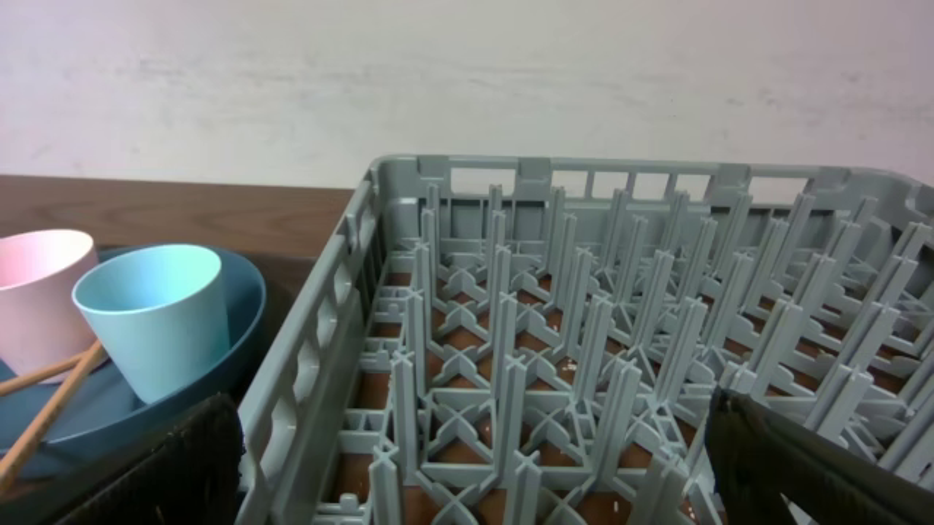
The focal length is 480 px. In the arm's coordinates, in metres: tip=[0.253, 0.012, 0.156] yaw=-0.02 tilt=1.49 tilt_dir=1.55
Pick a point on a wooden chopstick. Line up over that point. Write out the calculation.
Wooden chopstick: pixel (40, 425)
Going straight down, the gripper lands: below the image
Error right in the image ≈ -0.202 m
Error up in the image ≈ 0.091 m
Image right, in the arm's axes = (cos(yaw), sin(yaw)) = (cos(-0.02), sin(-0.02)) = (1.000, -0.020)
Image up, in the arm's axes = (-sin(yaw), cos(yaw)) = (0.020, 1.000)
Move = error right · image right + error up · image up = -0.202 · (1.000, -0.020) + 0.091 · (0.020, 1.000) = (-0.200, 0.095) m
Target = tip + move = (0.253, 0.012) + (-0.200, 0.095) = (0.053, 0.107) m
Distance to move = √((-0.200)² + 0.095²) = 0.221 m
Lined up to begin with (within 0.02 m)? 0.221 ≥ 0.02, so no
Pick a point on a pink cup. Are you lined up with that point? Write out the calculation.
Pink cup: pixel (50, 255)
Going straight down, the gripper lands: below the image
Error right in the image ≈ -0.273 m
Error up in the image ≈ 0.205 m
Image right, in the arm's axes = (cos(yaw), sin(yaw)) = (cos(-0.02), sin(-0.02)) = (1.000, -0.020)
Image up, in the arm's axes = (-sin(yaw), cos(yaw)) = (0.020, 1.000)
Move = error right · image right + error up · image up = -0.273 · (1.000, -0.020) + 0.205 · (0.020, 1.000) = (-0.269, 0.210) m
Target = tip + move = (0.253, 0.012) + (-0.269, 0.210) = (-0.016, 0.222) m
Distance to move = √((-0.269)² + 0.210²) = 0.341 m
Lined up (within 0.02 m)? 0.341 ≥ 0.02, so no
